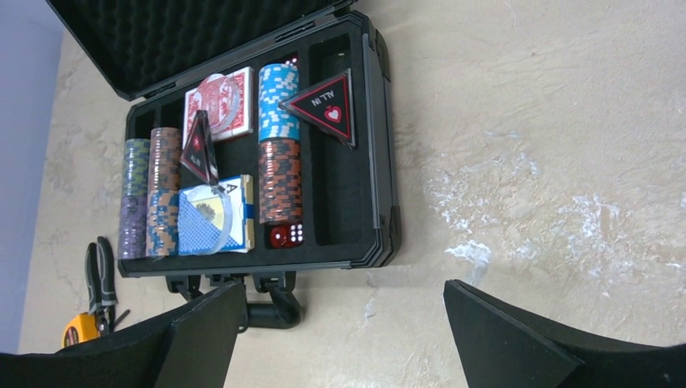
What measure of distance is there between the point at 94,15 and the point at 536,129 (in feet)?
1.54

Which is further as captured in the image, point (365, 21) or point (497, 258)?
point (365, 21)

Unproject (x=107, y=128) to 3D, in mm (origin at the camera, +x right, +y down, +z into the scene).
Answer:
(-385, -111, 554)

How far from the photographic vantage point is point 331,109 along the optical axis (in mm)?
290

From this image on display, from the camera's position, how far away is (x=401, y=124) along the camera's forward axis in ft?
1.02

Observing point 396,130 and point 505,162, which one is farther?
point 396,130

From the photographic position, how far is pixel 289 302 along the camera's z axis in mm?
307

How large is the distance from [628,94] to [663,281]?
0.403ft

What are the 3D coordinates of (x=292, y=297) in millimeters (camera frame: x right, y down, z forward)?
(-50, 86, 307)

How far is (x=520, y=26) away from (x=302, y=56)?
0.18 metres

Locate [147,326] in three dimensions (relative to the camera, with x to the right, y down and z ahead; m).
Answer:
(-0.051, 0.032, 0.088)

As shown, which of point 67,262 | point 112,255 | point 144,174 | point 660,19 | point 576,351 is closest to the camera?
point 576,351

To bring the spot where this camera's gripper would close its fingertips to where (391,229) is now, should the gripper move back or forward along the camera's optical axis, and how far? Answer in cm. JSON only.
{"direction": "forward", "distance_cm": 12.2}

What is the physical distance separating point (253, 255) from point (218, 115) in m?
0.14

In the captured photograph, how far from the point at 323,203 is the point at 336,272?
72 mm

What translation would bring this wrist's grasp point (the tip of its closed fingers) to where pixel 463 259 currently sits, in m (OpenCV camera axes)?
(0.091, 0.011, 0.126)

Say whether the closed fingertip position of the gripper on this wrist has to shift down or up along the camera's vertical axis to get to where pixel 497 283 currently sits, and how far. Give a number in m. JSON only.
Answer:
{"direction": "down", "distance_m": 0.027}

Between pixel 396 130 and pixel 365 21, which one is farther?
pixel 396 130

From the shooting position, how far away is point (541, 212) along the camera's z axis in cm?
25.0

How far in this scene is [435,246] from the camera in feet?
0.93

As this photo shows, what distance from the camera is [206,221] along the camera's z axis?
317mm

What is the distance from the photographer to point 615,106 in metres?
0.24

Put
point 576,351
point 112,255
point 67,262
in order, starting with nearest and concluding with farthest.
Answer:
point 576,351
point 112,255
point 67,262

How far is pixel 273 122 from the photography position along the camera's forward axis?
290mm

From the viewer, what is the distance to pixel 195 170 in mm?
333

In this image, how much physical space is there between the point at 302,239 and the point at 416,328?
116mm

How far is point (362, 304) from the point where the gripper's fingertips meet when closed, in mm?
171
